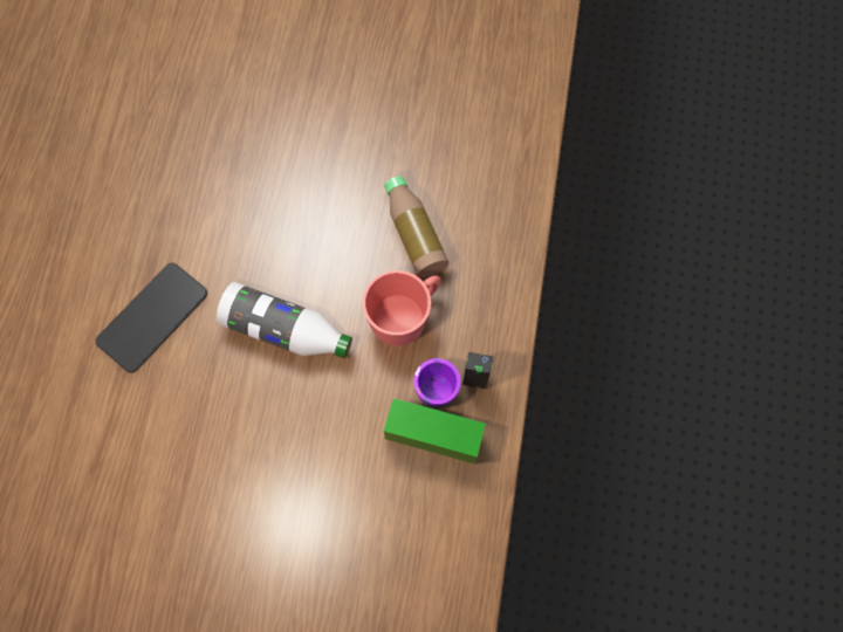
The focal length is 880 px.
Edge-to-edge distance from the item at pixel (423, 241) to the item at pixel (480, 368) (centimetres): 14
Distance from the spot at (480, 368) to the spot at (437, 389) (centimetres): 10
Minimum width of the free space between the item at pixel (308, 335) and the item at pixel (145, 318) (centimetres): 4
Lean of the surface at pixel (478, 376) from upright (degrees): 1
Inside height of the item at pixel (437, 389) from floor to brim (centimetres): 5
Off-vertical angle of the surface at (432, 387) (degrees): 90
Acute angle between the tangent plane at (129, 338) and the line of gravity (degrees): 90
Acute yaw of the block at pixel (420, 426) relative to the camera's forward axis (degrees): 76
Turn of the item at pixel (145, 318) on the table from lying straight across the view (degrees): 51
